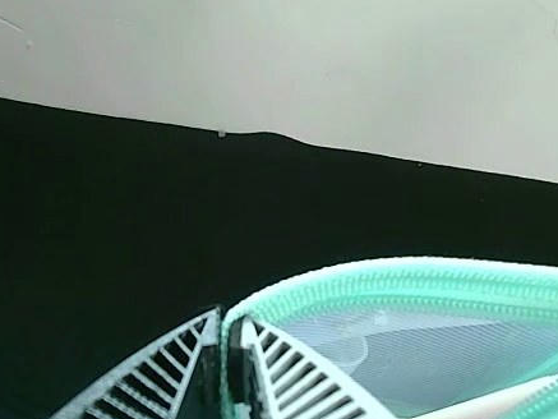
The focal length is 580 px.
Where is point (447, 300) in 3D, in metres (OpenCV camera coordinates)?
(0.047, 0.026, 0.161)

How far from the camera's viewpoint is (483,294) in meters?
0.159

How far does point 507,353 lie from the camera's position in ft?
0.559

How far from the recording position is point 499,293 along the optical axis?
15.8cm

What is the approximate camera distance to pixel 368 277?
158mm

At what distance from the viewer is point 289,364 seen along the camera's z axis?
0.383 feet

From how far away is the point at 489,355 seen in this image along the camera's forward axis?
0.172 meters

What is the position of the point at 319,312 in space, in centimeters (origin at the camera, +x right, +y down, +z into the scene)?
(1.2, 2.9, 16.2)

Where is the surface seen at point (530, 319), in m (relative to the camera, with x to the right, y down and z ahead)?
(0.071, 0.031, 0.163)

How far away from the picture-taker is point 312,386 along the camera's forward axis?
10.7 cm

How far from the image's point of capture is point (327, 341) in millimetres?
167

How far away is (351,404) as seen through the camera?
100 millimetres
